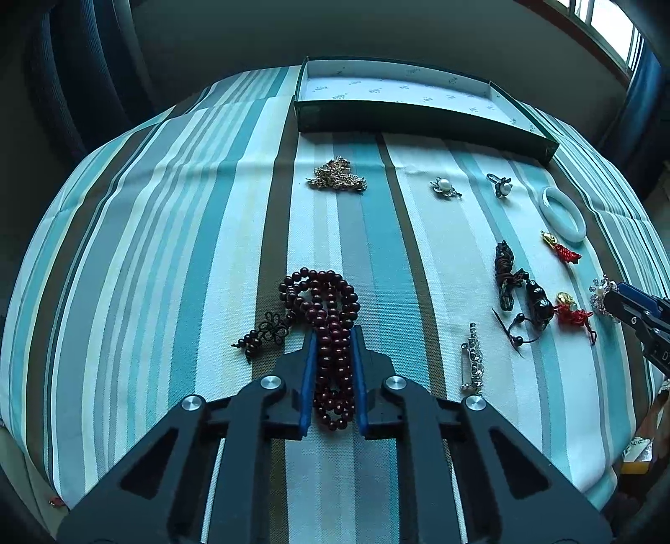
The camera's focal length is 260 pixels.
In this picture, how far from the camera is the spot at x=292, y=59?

56.6 cm

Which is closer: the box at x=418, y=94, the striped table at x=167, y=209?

The striped table

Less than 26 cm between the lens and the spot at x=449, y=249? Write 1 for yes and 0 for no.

1

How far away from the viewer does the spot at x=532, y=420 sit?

10.1 cm

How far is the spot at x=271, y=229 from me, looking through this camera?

16.8 cm

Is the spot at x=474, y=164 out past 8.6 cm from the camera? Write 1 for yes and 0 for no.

1

